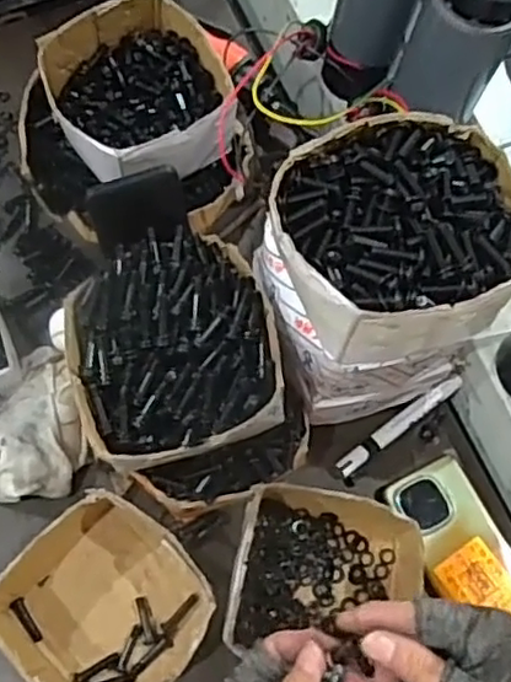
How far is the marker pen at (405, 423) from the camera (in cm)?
67.7
